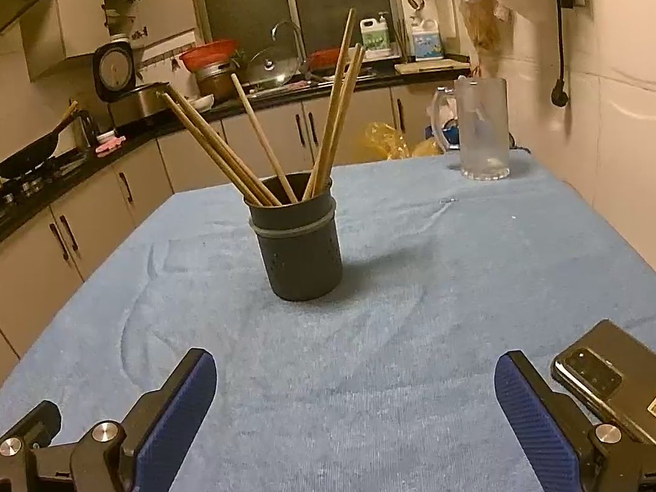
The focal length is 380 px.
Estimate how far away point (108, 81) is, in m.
1.44
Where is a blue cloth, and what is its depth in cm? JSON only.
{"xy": [356, 477], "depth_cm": 19.2}
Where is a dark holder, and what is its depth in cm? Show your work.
Position in the image: (298, 235)
Opposite edges: (262, 258), (337, 235)
Apparent size = √((337 − 262)² + (258 − 235)²) = 78 px
Physical size ≈ 7.1 cm
Depth = focal length × physical size ÷ apparent size = 380 × 7.1 ÷ 78 = 34.6 cm
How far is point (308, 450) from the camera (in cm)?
21.4
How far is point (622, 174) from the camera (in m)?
0.51
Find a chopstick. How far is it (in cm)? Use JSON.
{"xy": [336, 93], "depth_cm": 30.9}
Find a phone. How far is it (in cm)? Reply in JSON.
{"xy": [610, 371], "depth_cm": 20.4}
